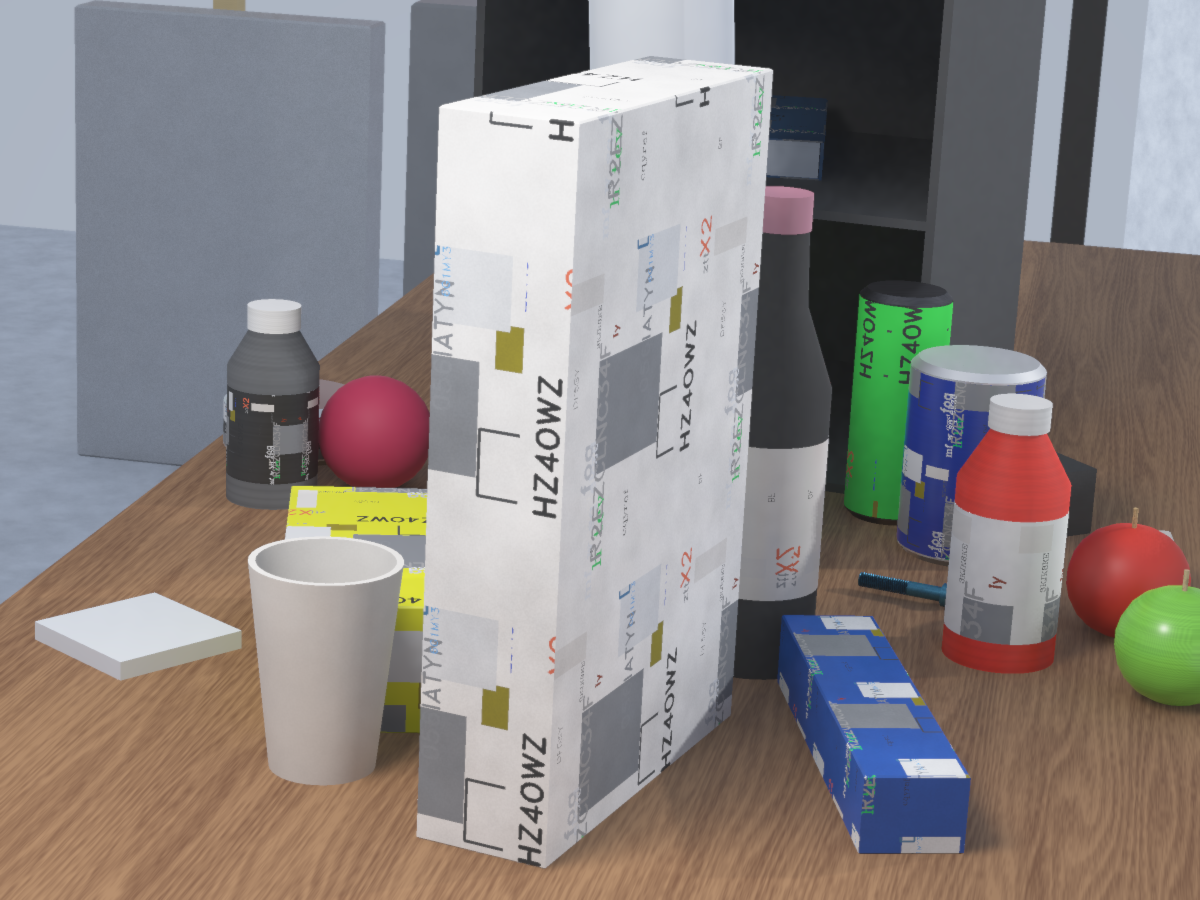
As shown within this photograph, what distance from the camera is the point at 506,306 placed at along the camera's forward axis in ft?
3.28

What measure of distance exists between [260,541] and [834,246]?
1.901 ft

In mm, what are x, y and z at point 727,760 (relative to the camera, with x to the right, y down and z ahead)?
(56, 137, 1168)

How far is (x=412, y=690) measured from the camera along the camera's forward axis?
3.855 ft

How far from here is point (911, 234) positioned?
1.83m

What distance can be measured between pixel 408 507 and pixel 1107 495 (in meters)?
0.50

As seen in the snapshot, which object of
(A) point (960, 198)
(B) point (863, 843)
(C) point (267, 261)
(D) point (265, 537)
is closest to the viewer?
(B) point (863, 843)

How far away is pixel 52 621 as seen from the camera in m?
1.27

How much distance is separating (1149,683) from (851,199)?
1.431 ft

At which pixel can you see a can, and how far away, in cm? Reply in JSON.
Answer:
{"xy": [885, 388], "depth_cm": 149.4}

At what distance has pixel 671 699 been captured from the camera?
3.763ft

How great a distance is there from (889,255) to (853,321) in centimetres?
5.5

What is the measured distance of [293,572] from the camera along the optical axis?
1143 mm

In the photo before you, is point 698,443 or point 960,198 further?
point 960,198

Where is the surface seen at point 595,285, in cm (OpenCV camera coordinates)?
(-0.2, -6.2, 100.5)

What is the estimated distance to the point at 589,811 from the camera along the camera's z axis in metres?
1.08

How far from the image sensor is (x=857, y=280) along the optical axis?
6.090 ft

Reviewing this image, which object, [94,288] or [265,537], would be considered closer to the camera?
[265,537]
